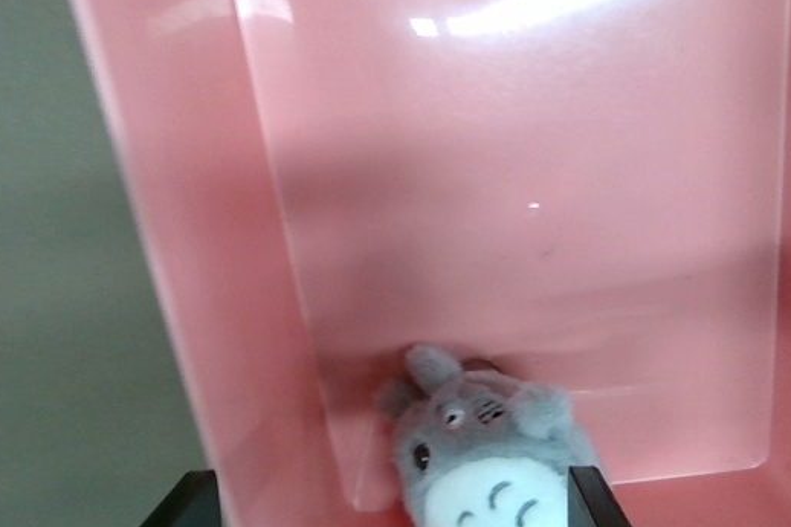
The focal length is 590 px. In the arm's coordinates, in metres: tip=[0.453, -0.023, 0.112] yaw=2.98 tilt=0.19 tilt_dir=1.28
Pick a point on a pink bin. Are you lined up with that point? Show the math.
Pink bin: pixel (590, 139)
Going straight down, the gripper lands at: (412, 317)
Gap right in the picture ≈ 0.077 m
Gap up in the picture ≈ 0.081 m
Picture right, in the arm's axes = (cos(yaw), sin(yaw)) = (cos(2.98), sin(2.98)) = (-0.987, 0.161)
Picture up, in the arm's axes = (-sin(yaw), cos(yaw)) = (-0.161, -0.987)
Move = gap right * picture right + gap up * picture up = 0.077 * (-0.987, 0.161) + 0.081 * (-0.161, -0.987) = (-0.089, -0.068) m
Goal = tip + move = (0.453, -0.023) + (-0.089, -0.068) = (0.364, -0.091) m
Distance to move = sqrt((-0.089)^2 + (-0.068)^2) = 0.112 m
Lined up (within 0.02 m)? 0.112 >= 0.02, so no
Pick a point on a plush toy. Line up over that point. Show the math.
Plush toy: pixel (487, 440)
Going straight down, the gripper lands at: (412, 317)
Gap right in the picture ≈ 0.031 m
Gap up in the picture ≈ -0.028 m
Picture right, in the arm's axes = (cos(yaw), sin(yaw)) = (cos(2.98), sin(2.98)) = (-0.987, 0.161)
Picture up, in the arm's axes = (-sin(yaw), cos(yaw)) = (-0.161, -0.987)
Move = gap right * picture right + gap up * picture up = 0.031 * (-0.987, 0.161) + (-0.028) * (-0.161, -0.987) = (-0.026, 0.033) m
Goal = tip + move = (0.453, -0.023) + (-0.026, 0.033) = (0.427, 0.010) m
Distance to move = sqrt((-0.026)^2 + 0.033^2) = 0.042 m
Lined up to begin with (within 0.02 m)? 0.042 >= 0.02, so no
